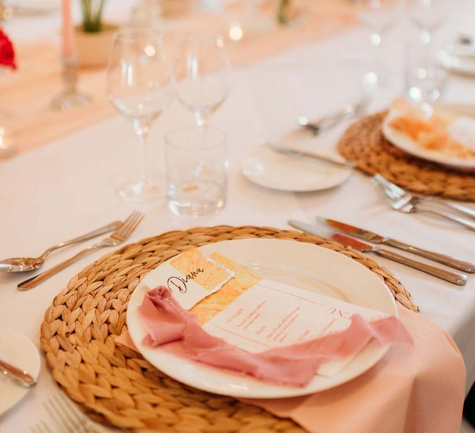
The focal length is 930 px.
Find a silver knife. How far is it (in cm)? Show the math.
Pixel: (381, 253)
Edge pixels: (288, 222), (466, 281)
Apparent size = √((466 - 288)² + (281 - 222)²) = 188 px
True size ≈ 21.5 cm
Distance from the camera = focal length · true size / apparent size = 930 · 21.5 / 188 = 106.4 cm
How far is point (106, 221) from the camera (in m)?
1.158
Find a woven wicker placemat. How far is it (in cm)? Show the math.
Pixel: (124, 368)
Edge pixels: (50, 362), (406, 291)
Apparent size = √((406 - 50)² + (362 - 291)²) = 363 px
True size ≈ 34.1 cm
Distance from the camera = focal length · true size / apparent size = 930 · 34.1 / 363 = 87.4 cm
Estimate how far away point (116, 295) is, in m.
0.959
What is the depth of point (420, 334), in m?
0.903
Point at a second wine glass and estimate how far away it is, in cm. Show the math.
Pixel: (139, 95)
Edge pixels: (136, 28), (144, 201)
Apparent size = √((144 - 136)² + (201 - 28)²) = 173 px
True size ≈ 22.3 cm
Distance from the camera = focal length · true size / apparent size = 930 · 22.3 / 173 = 119.9 cm
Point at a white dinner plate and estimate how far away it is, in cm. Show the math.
Pixel: (288, 272)
Edge pixels: (141, 352), (379, 279)
Apparent size = √((379 - 141)² + (352 - 279)²) = 249 px
True size ≈ 25.5 cm
Distance from the camera = focal length · true size / apparent size = 930 · 25.5 / 249 = 95.2 cm
